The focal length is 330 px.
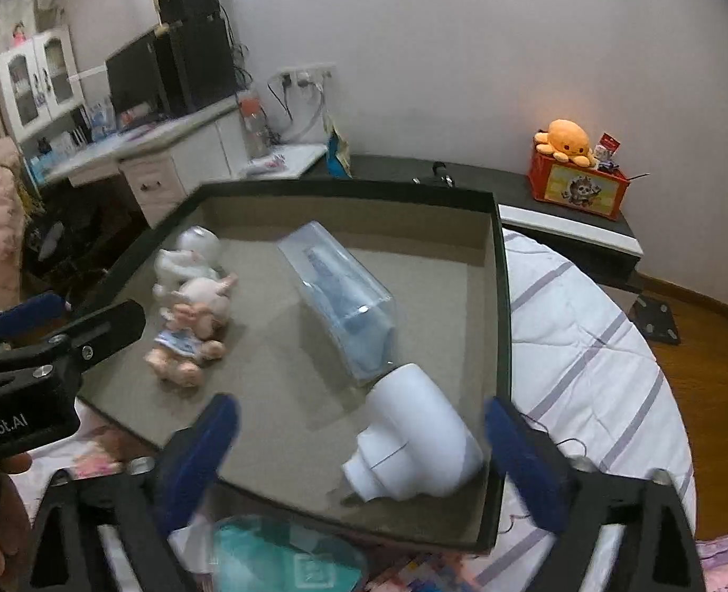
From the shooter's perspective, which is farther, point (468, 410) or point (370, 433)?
point (468, 410)

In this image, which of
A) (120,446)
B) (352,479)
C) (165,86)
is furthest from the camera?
(165,86)

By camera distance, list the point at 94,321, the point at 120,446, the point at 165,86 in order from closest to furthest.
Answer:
the point at 94,321, the point at 120,446, the point at 165,86

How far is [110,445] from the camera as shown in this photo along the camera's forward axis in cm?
14.9

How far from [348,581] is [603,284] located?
1.085 m

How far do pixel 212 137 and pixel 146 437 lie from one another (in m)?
1.136

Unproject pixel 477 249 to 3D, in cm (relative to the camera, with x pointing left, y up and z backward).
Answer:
(-9.3, 3.9, -25.6)

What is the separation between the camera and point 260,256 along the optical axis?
283 mm

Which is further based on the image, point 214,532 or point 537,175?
point 537,175

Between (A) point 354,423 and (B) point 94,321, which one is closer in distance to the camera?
(B) point 94,321

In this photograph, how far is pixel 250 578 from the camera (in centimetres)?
9.3

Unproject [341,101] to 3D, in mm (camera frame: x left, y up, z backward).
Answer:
(83, 748, -1094)

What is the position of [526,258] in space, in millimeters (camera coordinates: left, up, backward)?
(-142, 34, -259)

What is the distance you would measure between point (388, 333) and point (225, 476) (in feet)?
0.396

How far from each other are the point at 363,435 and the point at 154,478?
92 mm

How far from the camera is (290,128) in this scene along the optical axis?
121.7cm

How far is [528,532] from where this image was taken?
0.116 metres

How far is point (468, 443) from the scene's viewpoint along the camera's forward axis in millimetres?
114

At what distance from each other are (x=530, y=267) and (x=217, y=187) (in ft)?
0.987

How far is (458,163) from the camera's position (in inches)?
45.03

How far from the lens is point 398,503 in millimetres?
136

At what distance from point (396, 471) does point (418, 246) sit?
0.194m

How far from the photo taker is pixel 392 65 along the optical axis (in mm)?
945
